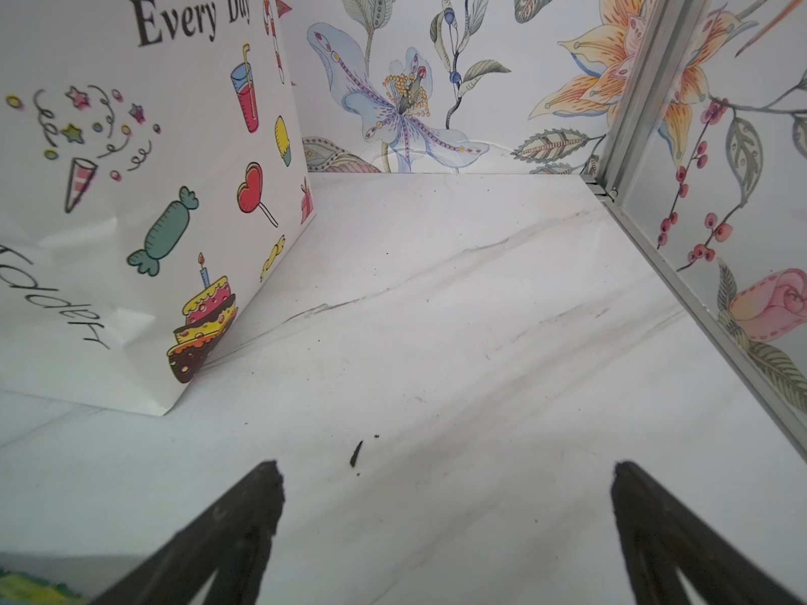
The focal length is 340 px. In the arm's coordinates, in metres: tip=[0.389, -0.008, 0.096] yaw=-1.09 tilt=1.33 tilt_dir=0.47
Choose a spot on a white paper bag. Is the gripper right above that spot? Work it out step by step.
White paper bag: at (141, 198)
Going straight down, the gripper lands at: (437, 568)
Gap right in the picture ≈ -0.131 m
Gap up in the picture ≈ 0.091 m
Picture right, in the arm's axes = (cos(yaw), sin(yaw)) = (cos(-1.09), sin(-1.09)) = (0.462, -0.887)
Picture up, in the arm's axes = (-sin(yaw), cos(yaw)) = (0.887, 0.462)
Move = gap right × picture right + gap up × picture up = -0.131 × (0.462, -0.887) + 0.091 × (0.887, 0.462) = (0.020, 0.158) m
Target = tip + move = (0.389, -0.008) + (0.020, 0.158) = (0.409, 0.150) m
Length of the move = √(0.020² + 0.158²) = 0.159 m
Lined up (within 0.02 m)? 0.159 ≥ 0.02, so no
